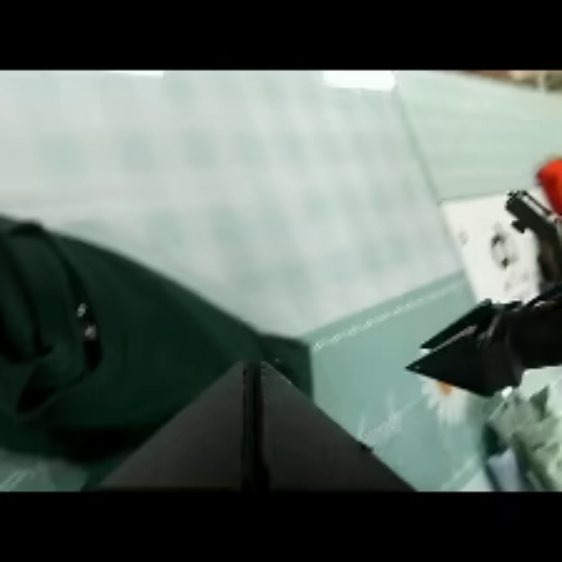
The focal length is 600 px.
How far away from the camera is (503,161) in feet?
3.729

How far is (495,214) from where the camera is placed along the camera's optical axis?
3.434 ft

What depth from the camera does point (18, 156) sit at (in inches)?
17.96

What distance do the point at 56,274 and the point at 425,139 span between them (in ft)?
2.222

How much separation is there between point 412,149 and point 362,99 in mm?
119

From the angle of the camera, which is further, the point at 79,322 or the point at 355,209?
the point at 355,209

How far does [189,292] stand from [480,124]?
807 mm

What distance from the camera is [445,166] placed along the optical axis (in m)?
0.955

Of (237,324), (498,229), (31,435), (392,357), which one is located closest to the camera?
(31,435)

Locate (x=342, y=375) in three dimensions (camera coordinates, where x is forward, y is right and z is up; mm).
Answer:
(645, 86, -90)

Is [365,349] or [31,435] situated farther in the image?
[365,349]

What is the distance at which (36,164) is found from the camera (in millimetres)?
464

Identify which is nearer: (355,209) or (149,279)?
(149,279)

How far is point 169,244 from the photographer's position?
1.743 feet

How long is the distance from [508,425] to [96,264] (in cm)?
61.7

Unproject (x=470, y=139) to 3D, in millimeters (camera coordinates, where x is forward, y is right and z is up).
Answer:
(1058, 366, 267)

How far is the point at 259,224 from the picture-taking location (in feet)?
2.032

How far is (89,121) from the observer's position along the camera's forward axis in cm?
51.0

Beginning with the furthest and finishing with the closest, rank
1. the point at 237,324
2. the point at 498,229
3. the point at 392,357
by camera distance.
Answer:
the point at 498,229 → the point at 392,357 → the point at 237,324

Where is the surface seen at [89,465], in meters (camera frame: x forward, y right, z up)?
(0.427, -0.122, -0.124)

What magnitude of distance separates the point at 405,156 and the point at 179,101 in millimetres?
414

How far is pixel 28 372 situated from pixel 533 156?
1169mm

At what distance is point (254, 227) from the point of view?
614mm
